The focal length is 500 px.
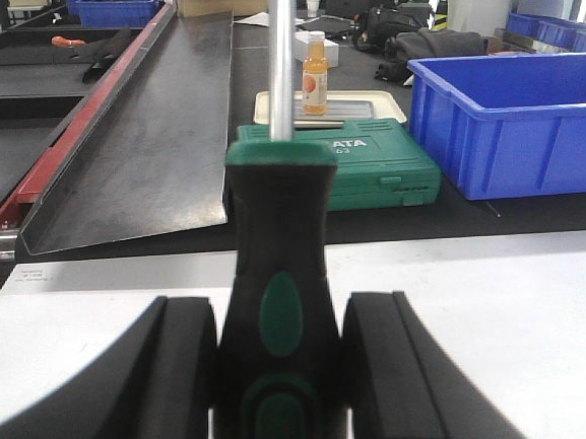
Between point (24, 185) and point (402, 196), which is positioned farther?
point (24, 185)

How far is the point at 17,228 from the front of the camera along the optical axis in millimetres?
855

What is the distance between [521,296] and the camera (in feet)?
2.407

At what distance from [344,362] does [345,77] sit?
5.160 ft

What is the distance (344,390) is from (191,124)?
1.093 metres

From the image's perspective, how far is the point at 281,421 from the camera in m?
0.099

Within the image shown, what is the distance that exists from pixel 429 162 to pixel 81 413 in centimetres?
84.2

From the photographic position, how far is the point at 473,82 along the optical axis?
1.099 m

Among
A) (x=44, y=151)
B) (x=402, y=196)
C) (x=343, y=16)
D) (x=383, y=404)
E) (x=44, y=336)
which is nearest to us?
(x=383, y=404)

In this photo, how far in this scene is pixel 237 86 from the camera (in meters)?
1.493

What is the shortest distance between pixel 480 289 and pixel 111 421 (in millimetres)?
743

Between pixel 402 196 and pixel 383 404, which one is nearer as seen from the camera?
pixel 383 404

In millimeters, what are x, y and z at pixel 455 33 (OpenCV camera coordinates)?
(496, -568, 1532)

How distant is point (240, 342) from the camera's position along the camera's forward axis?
0.102 m

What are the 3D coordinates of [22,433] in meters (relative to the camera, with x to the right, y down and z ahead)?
(-0.036, 0.028, 0.067)

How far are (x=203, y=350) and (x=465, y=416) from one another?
0.048m

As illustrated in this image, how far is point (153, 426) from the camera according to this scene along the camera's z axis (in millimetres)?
77

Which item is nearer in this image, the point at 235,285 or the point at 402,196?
the point at 235,285

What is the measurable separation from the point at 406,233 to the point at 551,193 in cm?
27.4

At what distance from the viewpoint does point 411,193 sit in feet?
2.816

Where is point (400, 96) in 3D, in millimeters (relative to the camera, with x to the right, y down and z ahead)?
(305, -349, 1421)

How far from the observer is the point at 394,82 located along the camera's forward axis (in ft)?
5.016

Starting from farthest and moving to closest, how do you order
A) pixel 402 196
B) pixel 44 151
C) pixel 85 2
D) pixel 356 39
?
1. pixel 85 2
2. pixel 356 39
3. pixel 44 151
4. pixel 402 196
